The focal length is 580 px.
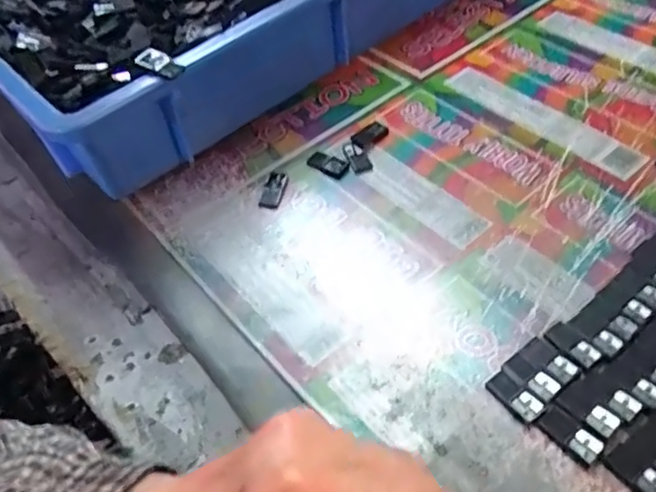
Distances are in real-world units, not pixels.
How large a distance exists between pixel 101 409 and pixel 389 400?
0.479ft

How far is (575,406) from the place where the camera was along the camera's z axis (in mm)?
271

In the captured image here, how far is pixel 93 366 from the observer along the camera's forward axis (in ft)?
1.038

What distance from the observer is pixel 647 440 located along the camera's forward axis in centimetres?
25.7

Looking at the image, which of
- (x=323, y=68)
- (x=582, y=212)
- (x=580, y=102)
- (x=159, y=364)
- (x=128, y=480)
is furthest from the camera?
(x=323, y=68)

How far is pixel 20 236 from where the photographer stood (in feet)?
1.288

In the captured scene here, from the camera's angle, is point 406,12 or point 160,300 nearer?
point 160,300

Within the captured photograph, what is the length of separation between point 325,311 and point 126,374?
0.111m

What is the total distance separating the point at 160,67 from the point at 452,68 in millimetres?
234

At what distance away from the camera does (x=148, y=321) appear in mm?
332

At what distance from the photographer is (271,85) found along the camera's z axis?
17.75 inches

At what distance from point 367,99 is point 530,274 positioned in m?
0.194

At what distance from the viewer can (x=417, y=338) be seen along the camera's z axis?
0.305 meters

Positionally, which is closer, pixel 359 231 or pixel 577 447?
pixel 577 447

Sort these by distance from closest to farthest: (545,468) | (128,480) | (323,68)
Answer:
1. (128,480)
2. (545,468)
3. (323,68)

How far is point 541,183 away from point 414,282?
0.115 meters

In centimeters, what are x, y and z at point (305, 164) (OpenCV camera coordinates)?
(-1.6, -5.6, 40.3)

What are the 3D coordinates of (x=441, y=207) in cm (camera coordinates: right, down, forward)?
(7.1, -2.4, 36.5)

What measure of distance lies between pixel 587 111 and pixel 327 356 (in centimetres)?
26.8

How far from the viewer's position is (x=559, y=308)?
1.013ft

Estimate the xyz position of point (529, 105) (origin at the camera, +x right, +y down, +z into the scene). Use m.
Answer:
(0.148, -0.103, 0.427)

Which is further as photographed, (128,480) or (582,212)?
(582,212)

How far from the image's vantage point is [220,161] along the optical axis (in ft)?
1.358
